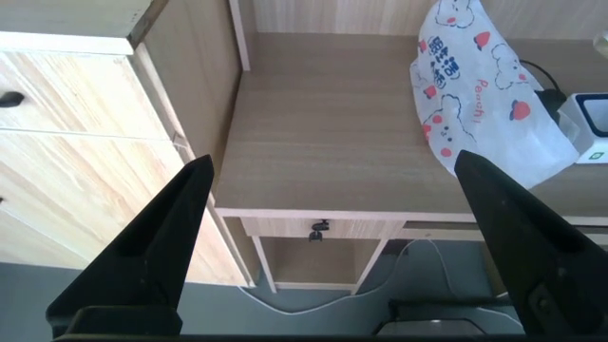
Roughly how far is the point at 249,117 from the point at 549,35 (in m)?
0.725

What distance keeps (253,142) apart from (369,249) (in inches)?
16.86

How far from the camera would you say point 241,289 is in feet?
3.573

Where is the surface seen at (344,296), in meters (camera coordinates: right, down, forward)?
(0.140, 0.407, 1.076)

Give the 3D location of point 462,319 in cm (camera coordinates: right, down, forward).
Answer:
(50.2, 44.9, 99.2)

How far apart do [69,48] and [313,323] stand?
0.979 m

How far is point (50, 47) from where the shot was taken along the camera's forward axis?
0.977 ft

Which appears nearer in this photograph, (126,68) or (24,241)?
(126,68)

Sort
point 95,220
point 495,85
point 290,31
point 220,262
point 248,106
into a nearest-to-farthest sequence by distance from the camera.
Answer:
point 495,85, point 248,106, point 95,220, point 290,31, point 220,262

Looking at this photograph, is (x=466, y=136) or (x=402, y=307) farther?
(x=402, y=307)

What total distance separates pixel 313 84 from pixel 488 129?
0.327 meters

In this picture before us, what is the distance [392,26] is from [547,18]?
13.62 inches

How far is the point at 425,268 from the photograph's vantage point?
3.723ft

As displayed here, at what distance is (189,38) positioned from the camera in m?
0.410

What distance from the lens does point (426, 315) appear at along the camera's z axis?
3.427ft

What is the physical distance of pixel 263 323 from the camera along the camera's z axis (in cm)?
102.8

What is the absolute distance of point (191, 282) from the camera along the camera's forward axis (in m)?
1.103

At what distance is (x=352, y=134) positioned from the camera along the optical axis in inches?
22.06

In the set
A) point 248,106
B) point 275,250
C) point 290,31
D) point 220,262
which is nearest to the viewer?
point 248,106

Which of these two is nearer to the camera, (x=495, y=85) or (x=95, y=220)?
(x=495, y=85)

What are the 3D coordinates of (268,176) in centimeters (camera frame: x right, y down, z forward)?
(-5.7, -0.2, 50.9)

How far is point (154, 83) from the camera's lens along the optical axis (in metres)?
0.343

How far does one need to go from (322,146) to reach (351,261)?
1.992 feet
